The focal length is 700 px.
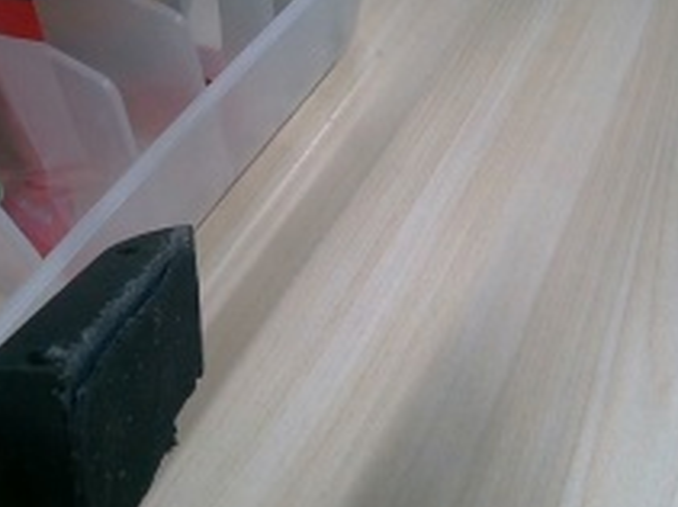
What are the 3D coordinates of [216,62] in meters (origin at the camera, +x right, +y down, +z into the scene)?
(-0.030, -0.048, 0.176)

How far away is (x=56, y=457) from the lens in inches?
2.65

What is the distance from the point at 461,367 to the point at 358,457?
0.03 metres

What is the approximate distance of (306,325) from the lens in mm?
179

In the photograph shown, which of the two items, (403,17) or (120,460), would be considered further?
(403,17)

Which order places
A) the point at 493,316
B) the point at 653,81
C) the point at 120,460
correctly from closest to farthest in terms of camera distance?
the point at 120,460
the point at 493,316
the point at 653,81

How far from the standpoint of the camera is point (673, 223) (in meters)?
0.20

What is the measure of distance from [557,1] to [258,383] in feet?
0.57

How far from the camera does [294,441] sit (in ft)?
0.54

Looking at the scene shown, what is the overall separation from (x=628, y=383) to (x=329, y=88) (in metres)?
0.12

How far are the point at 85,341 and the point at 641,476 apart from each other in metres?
0.14

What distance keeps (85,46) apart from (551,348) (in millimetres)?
132

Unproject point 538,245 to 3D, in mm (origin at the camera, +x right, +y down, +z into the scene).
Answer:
(56, -2, 192)

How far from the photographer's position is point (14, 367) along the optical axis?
0.216 ft

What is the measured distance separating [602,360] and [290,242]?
0.09 meters

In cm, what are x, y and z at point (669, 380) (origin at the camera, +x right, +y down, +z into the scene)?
(8.5, 3.3, 17.3)

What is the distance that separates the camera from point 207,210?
7.45 inches

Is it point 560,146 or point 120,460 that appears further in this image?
point 560,146

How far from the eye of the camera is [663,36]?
23.8 cm

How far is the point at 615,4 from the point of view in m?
0.24

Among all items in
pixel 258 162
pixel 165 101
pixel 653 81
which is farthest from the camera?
pixel 653 81

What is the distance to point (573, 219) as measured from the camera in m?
0.20

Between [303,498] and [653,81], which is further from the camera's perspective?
[653,81]
